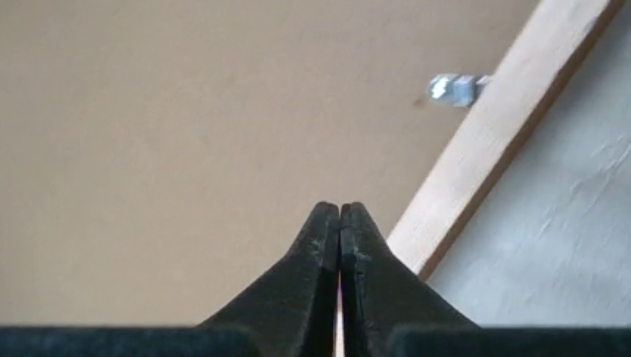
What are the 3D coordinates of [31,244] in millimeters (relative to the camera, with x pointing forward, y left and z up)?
(347, 150, -35)

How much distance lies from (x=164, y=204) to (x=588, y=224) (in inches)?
6.98

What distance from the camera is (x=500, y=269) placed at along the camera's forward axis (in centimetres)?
20.5

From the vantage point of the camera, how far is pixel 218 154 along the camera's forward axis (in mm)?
260

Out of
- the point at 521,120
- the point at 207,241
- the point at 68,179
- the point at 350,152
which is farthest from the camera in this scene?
the point at 68,179

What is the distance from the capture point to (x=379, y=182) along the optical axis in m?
0.221

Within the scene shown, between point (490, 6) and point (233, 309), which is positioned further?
point (490, 6)

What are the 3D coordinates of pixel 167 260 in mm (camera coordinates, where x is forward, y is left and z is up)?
(291, 66, -36)

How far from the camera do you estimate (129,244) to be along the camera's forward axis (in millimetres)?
304

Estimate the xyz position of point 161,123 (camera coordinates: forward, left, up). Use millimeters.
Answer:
(276, 65, 24)

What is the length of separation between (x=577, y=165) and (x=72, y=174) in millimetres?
237

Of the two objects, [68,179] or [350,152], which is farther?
[68,179]

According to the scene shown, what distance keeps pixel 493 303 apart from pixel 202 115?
0.439 feet

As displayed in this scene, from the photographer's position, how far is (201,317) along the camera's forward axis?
0.939ft

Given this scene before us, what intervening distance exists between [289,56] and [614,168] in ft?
0.383

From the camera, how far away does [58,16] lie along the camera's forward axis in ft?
0.995

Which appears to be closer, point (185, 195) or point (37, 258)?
point (185, 195)

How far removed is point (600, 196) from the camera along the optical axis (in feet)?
0.598

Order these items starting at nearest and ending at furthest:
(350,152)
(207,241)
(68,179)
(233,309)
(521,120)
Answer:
(233,309) → (521,120) → (350,152) → (207,241) → (68,179)

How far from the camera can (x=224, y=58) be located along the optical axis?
25.0 cm

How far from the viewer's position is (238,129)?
0.829 ft

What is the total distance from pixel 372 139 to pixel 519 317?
76 millimetres

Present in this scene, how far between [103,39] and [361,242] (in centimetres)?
21.4
